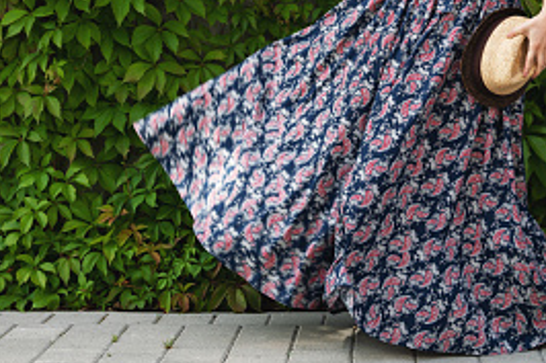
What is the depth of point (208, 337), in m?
3.23
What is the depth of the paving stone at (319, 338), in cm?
316.8
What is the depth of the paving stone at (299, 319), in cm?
347.5
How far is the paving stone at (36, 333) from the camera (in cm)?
326.9
